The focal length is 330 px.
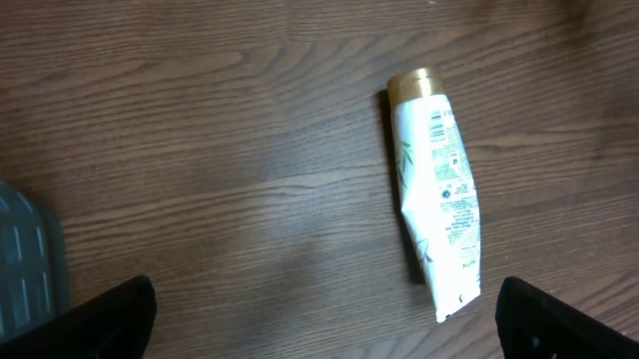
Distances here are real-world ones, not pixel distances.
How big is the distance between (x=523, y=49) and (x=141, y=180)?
0.400 m

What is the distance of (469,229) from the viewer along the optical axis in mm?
277

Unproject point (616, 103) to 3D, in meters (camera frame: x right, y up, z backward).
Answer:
(0.326, 0.085, -0.354)

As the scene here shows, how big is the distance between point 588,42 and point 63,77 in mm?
526

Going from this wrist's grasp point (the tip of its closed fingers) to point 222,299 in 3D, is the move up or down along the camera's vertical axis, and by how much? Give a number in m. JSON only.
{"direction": "down", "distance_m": 0.067}

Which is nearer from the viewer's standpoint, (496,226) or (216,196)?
(216,196)

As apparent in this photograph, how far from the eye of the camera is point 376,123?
0.309 meters

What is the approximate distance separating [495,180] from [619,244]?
155mm

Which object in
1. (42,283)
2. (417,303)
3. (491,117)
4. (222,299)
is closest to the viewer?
(42,283)

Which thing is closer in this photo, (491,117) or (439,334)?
(439,334)

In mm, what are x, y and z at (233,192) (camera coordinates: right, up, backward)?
(-77, -11, -283)

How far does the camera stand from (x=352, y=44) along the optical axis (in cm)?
31.3

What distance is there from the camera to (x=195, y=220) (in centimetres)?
27.7

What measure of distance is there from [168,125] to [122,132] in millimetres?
38

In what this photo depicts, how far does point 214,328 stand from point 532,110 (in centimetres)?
37.5

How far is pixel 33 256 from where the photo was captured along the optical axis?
205mm

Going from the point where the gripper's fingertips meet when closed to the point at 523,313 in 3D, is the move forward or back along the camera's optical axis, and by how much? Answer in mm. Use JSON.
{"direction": "back", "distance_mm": 19}

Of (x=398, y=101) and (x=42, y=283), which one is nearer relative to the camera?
(x=42, y=283)

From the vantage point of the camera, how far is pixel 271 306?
0.916 feet

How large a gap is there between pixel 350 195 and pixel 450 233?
0.300 feet

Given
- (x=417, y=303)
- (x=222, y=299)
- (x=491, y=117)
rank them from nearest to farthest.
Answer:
(x=222, y=299) → (x=417, y=303) → (x=491, y=117)

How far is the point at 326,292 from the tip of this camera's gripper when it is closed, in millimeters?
203

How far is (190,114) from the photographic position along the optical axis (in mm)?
284

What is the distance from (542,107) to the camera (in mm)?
339

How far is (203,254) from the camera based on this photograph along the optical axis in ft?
0.901

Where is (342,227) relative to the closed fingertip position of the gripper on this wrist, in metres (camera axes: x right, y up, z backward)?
(0.021, -0.009, -0.200)

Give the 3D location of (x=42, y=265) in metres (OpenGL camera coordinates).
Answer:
(-0.187, -0.057, -0.215)
